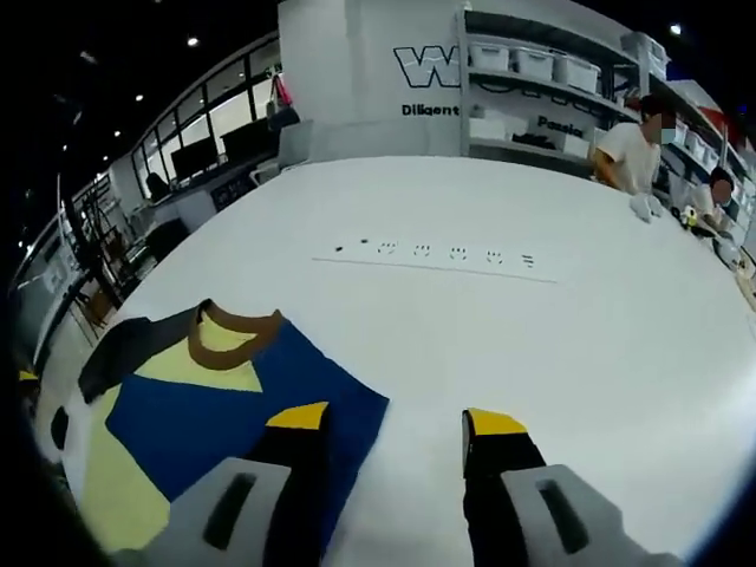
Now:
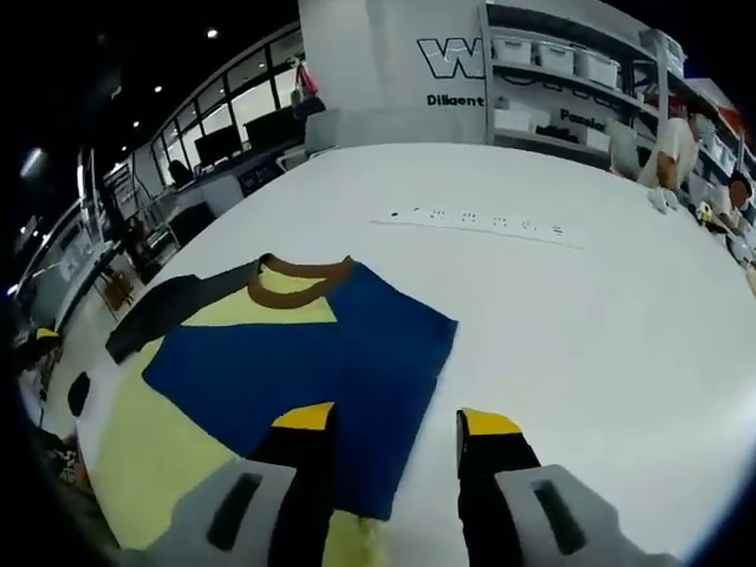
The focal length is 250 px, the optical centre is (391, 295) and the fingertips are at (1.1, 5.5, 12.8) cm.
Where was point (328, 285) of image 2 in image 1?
[258, 344]
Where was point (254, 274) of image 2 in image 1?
[194, 323]
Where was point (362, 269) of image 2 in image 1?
[288, 328]
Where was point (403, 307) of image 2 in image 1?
[329, 376]
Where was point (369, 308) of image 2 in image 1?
[294, 376]
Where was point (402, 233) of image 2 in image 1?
[343, 273]
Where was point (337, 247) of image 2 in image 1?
[274, 292]
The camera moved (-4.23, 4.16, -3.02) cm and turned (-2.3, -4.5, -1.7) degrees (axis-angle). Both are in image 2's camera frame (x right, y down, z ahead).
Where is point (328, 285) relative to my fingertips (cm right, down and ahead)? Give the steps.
Match in image 1: (258, 344)
Lens distortion: too large to triangulate
Depth ≈ 23.2 cm
Right of the camera ≈ -6.0 cm
Down from the camera ≈ -1.0 cm
Offset = (right, down, depth) - fingertips = (-6.0, -1.0, 23.2) - (1.1, 5.5, 12.8) = (-7.1, -6.5, 10.4) cm
Is that point where the fingertips would close? no
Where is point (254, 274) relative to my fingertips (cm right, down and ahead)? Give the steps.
Match in image 1: (194, 323)
Lens distortion: too large to triangulate
Depth ≈ 26.5 cm
Right of the camera ≈ -16.4 cm
Down from the camera ≈ -2.5 cm
Offset = (right, down, depth) - fingertips = (-16.4, -2.5, 26.5) - (1.1, 5.5, 12.8) = (-17.5, -8.0, 13.7) cm
Is that point where the fingertips would close? no
